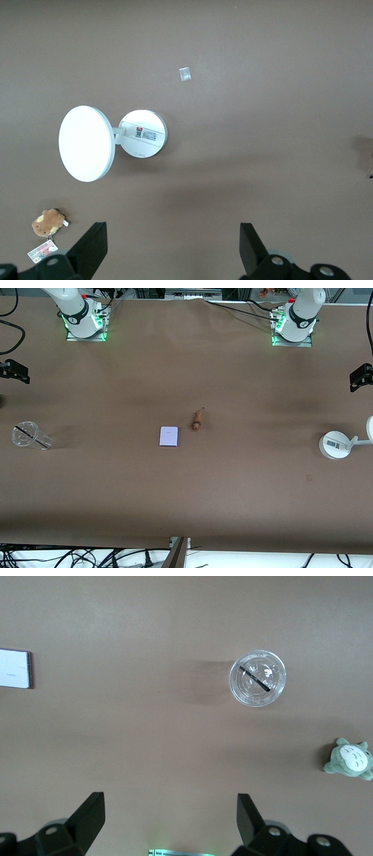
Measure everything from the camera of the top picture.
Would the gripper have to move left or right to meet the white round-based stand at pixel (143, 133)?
left
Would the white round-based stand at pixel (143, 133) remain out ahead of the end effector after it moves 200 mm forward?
yes
